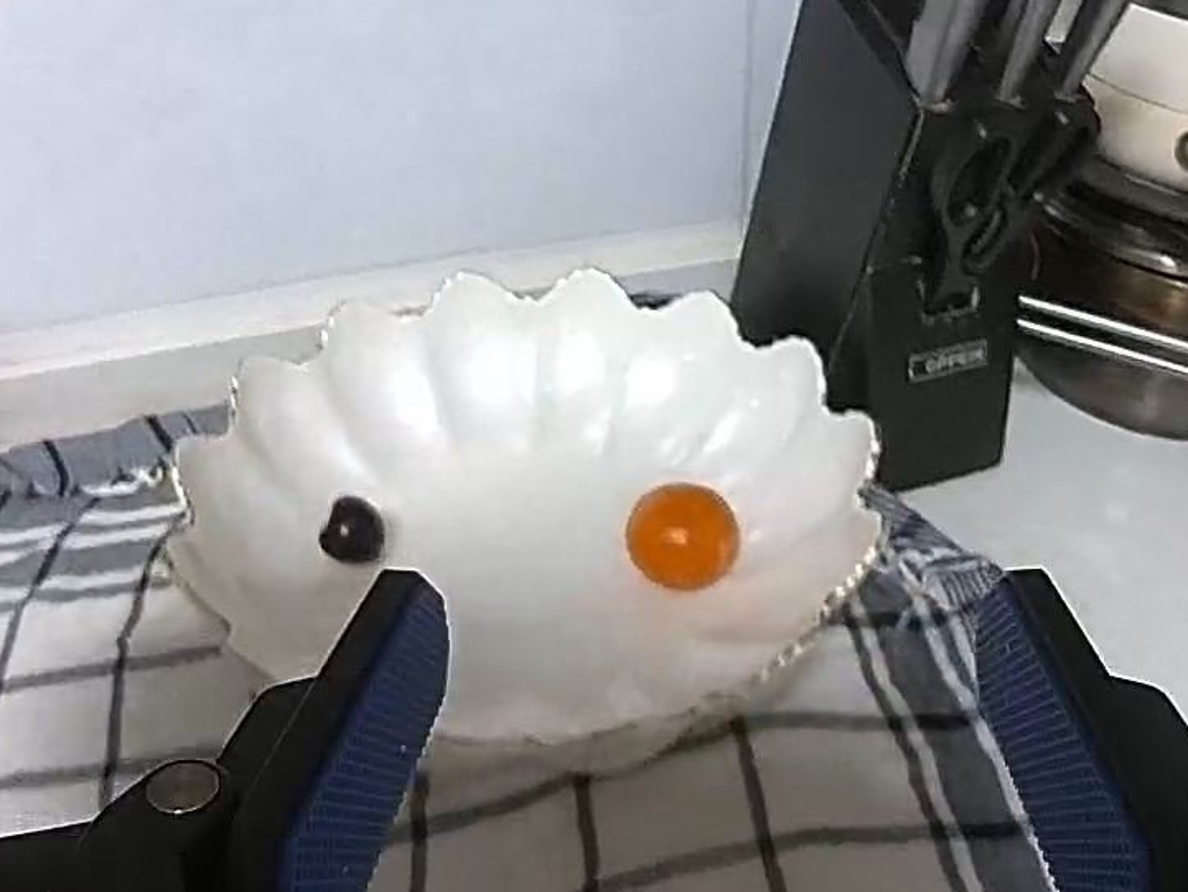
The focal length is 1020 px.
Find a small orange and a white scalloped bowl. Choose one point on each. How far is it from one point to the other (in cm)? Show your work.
Small orange: at (682, 533), depth ~ 39.6 cm
White scalloped bowl: at (534, 480), depth ~ 46.4 cm
Gap across the image ~ 7.2 cm
Depth gap = 46.4 - 39.6 = 6.8 cm
Total distance = sqrt(gap across the image**2 + depth gap**2) = sqrt(7.2**2 + 6.8**2) = 9.9 cm
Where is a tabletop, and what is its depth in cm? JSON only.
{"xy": [1160, 546], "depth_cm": 44.3}
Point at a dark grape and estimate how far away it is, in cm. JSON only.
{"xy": [353, 530], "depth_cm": 40.0}
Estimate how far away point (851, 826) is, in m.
0.316
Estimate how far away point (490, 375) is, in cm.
49.1
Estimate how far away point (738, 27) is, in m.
0.539
